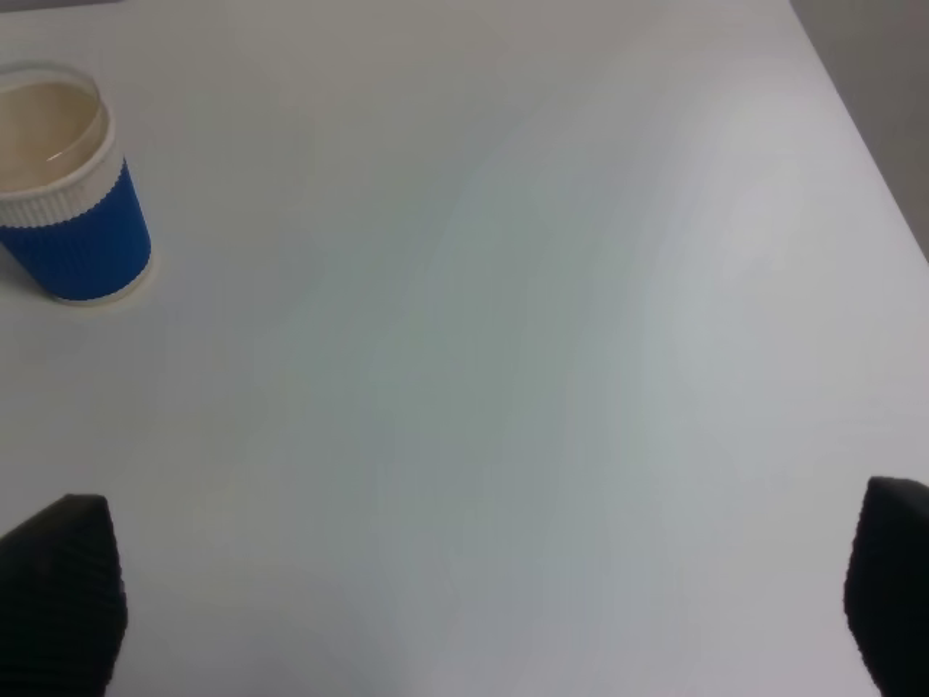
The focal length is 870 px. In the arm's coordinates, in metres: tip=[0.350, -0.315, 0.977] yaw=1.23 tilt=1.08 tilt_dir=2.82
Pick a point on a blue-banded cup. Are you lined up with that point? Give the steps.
Blue-banded cup: pixel (66, 204)
Where the gripper would land if lowered straight down: below the image
Error right in the image ≈ -0.178 m
Error up in the image ≈ 0.239 m
Image right, in the arm's axes = (cos(yaw), sin(yaw)) = (cos(1.23), sin(1.23)) = (0.334, 0.942)
Image up, in the arm's axes = (-sin(yaw), cos(yaw)) = (-0.942, 0.334)
Move = error right × image right + error up × image up = -0.178 × (0.334, 0.942) + 0.239 × (-0.942, 0.334) = (-0.285, -0.088) m
Target = tip + move = (0.350, -0.315) + (-0.285, -0.088) = (0.065, -0.403) m
Distance to move = √((-0.285)² + (-0.088)²) = 0.298 m
Lined up (within 0.02 m)? 0.298 ≥ 0.02, so no
